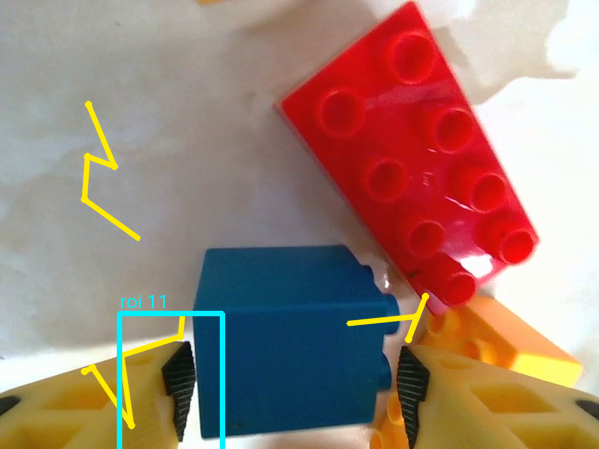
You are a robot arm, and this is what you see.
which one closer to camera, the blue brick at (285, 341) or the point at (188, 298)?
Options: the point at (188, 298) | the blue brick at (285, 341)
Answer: the blue brick at (285, 341)
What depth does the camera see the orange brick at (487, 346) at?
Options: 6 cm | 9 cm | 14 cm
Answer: 9 cm
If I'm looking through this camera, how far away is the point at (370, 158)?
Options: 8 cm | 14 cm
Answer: 8 cm
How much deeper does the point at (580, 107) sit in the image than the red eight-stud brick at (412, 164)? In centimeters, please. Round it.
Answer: 2 cm.
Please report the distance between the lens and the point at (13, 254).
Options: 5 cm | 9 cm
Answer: 9 cm
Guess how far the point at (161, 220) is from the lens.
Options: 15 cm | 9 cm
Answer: 9 cm
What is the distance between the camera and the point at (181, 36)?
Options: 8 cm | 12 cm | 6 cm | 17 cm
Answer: 8 cm
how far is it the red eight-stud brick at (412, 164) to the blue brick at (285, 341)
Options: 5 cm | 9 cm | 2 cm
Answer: 5 cm
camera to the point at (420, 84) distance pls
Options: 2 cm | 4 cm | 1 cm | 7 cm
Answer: 7 cm
